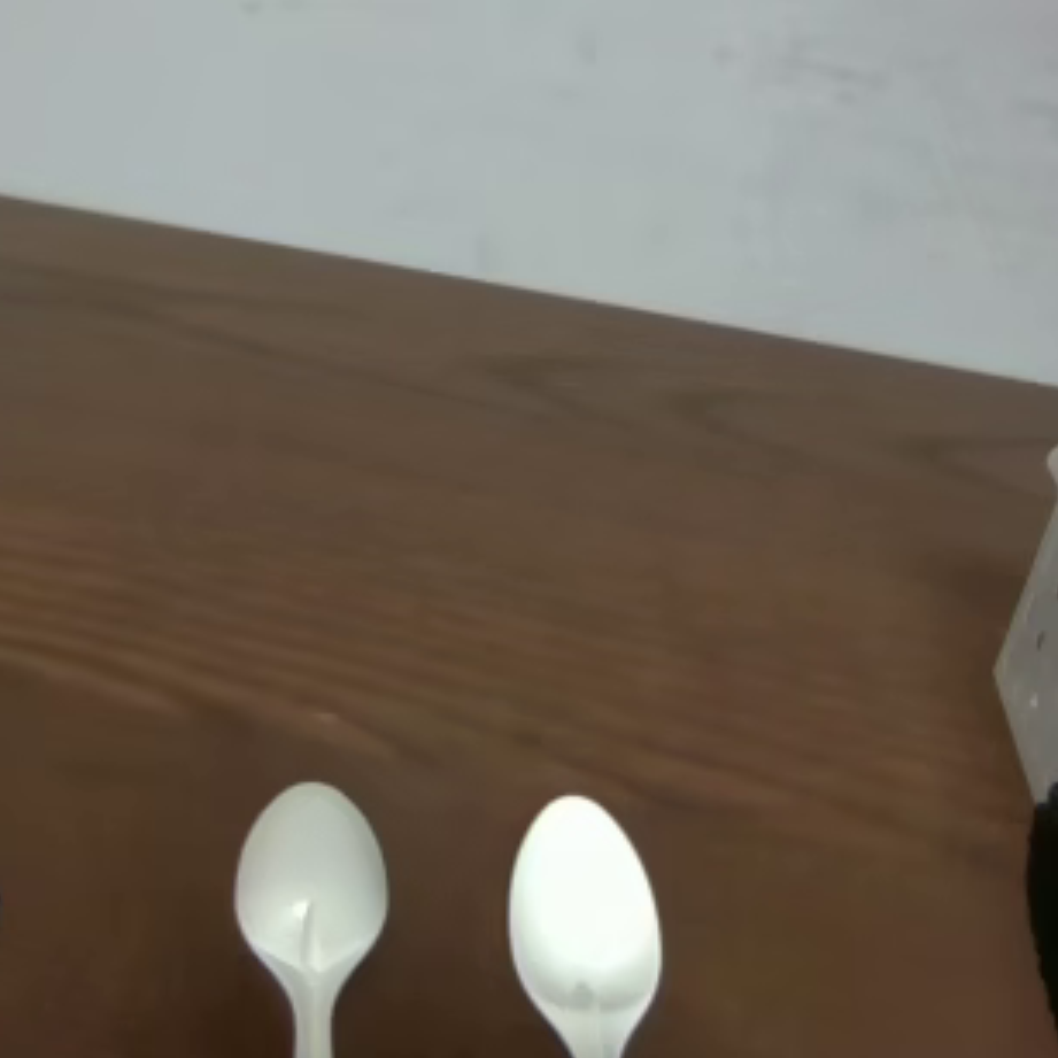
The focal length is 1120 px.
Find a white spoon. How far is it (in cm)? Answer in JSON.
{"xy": [315, 866], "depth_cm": 28.0}
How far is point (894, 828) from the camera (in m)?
0.33
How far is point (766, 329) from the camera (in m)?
0.61
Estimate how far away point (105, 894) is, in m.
0.27
